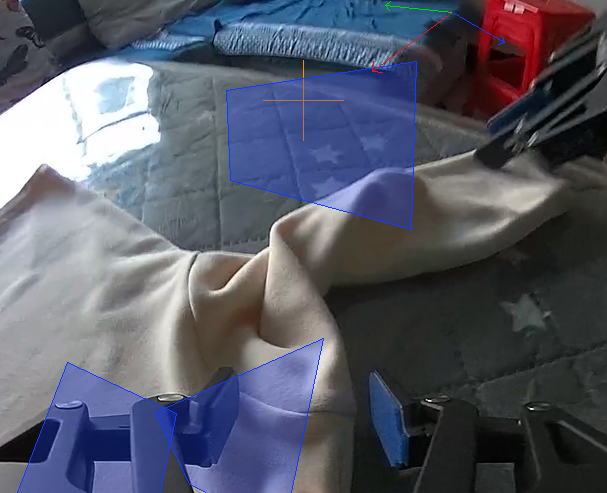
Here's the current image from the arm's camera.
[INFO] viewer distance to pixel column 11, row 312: 22.8cm
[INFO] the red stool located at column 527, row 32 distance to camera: 115.2cm
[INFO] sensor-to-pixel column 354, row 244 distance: 21.8cm
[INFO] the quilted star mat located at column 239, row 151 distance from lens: 33.3cm
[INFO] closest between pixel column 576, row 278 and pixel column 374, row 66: pixel column 576, row 278
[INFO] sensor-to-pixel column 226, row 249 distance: 25.7cm
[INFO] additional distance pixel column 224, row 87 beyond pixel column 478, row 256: 20.0cm
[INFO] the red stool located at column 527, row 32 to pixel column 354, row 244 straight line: 129.4cm
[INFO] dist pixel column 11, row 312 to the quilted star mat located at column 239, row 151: 19.3cm
